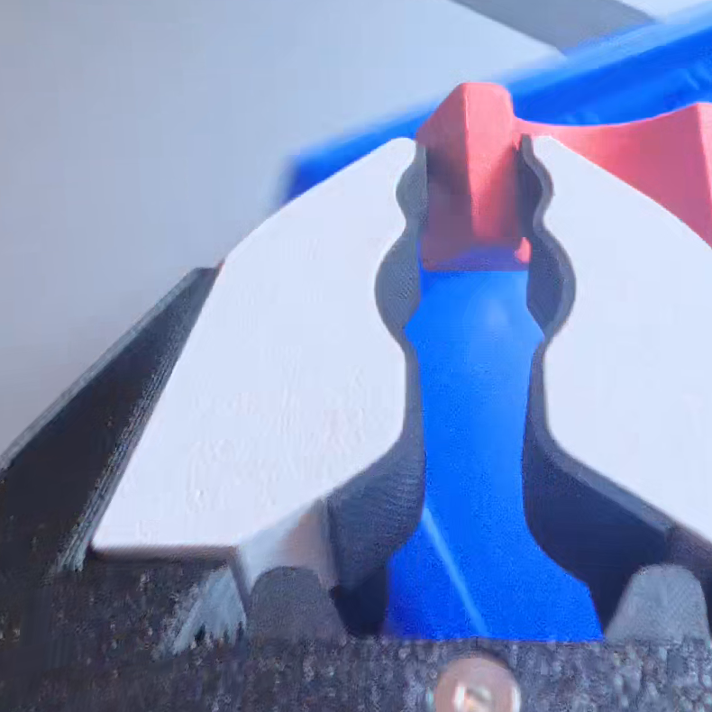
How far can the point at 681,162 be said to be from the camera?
0.450 feet

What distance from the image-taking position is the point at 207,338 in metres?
0.090

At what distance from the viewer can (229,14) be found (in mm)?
295

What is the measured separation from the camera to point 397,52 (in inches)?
11.60

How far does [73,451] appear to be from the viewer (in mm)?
81

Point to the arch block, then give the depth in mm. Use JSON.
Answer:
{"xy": [486, 176], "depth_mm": 132}
